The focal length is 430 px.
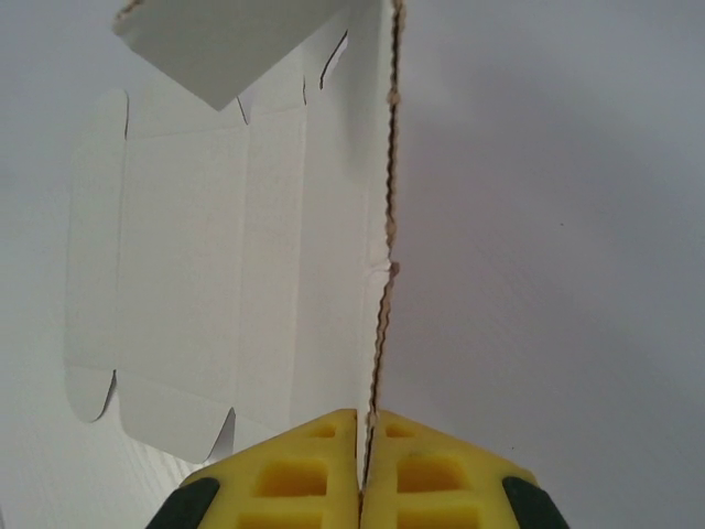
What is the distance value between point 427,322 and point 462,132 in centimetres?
14.0

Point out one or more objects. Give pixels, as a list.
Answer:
- die-cut paper box (187, 276)

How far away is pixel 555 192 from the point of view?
0.889ft

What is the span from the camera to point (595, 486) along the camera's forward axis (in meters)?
0.204

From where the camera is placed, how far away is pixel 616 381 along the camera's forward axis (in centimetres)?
22.1

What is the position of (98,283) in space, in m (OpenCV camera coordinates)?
(-0.171, 0.013, 0.285)

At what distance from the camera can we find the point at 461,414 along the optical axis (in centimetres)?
22.7

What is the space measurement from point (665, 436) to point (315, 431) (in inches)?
8.29

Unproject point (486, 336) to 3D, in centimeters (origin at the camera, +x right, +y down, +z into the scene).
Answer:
(7.4, 4.1, 24.2)

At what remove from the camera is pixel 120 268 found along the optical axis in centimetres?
27.9

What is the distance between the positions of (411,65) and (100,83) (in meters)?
0.276

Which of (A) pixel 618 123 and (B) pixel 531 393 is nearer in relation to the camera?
(B) pixel 531 393

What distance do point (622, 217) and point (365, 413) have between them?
9.72 inches

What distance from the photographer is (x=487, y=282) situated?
254 mm

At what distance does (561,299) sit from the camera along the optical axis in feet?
0.798

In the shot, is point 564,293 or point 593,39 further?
point 593,39

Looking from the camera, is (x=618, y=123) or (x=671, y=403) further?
(x=618, y=123)

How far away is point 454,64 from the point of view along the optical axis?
328mm
